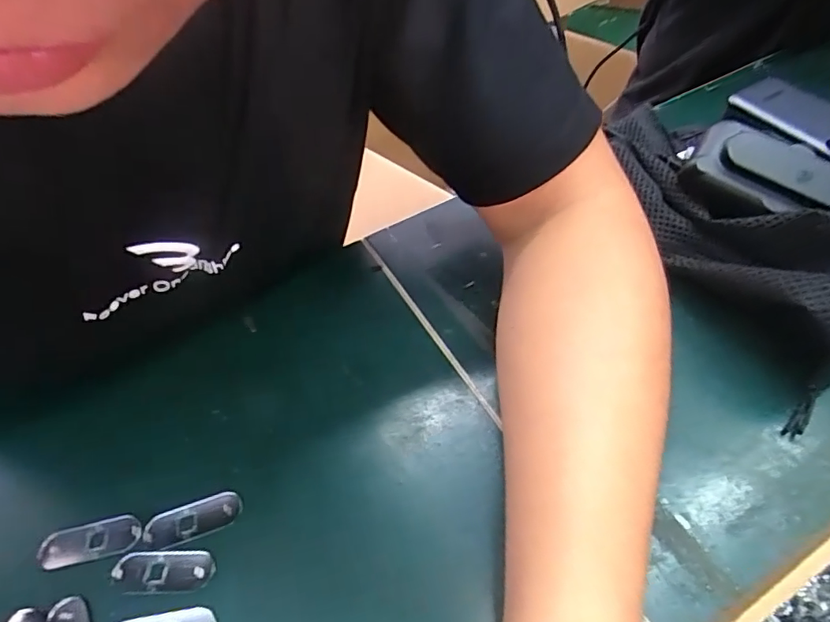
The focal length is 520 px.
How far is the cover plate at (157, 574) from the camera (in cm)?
26.0
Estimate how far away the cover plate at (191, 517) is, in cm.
27.5
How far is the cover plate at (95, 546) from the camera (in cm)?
27.1
